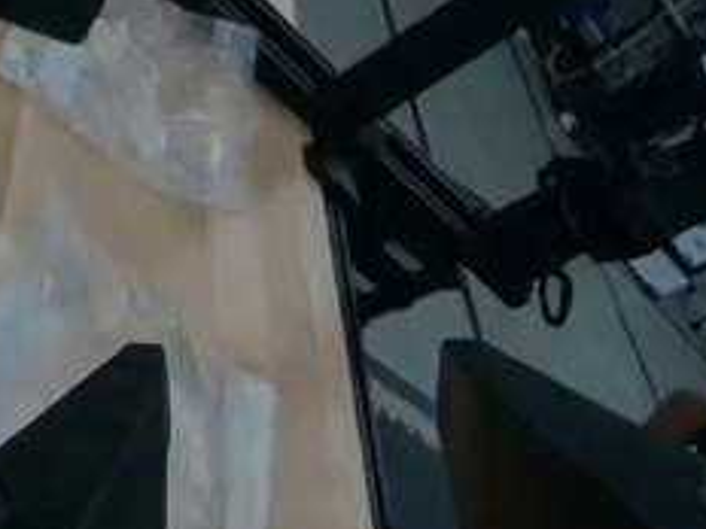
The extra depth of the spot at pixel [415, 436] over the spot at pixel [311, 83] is one hundred sixty-three centimetres.
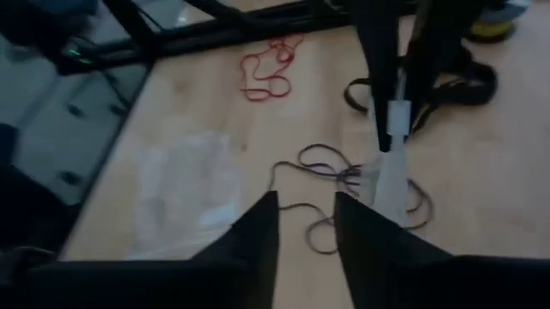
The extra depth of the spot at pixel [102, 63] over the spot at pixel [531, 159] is thirty-four centimetres.
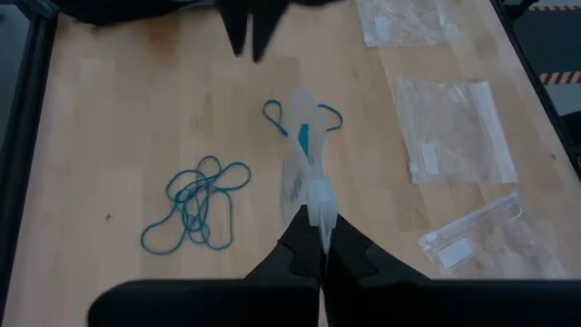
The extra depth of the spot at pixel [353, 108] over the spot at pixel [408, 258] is seven centimetres.
